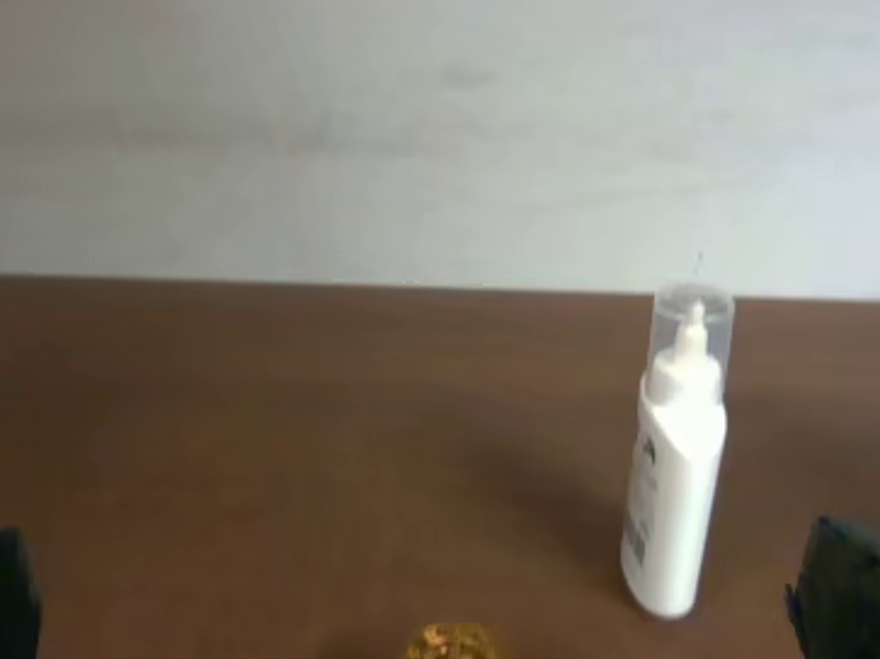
<question>Along the approach direction, how far must the gripper still advance to reach the white squeeze bottle at <677, 451> in metres? Round it.</question>
<answer>0.18m</answer>
<question>left or right for the white squeeze bottle at <677, 451></question>
<answer>right</answer>
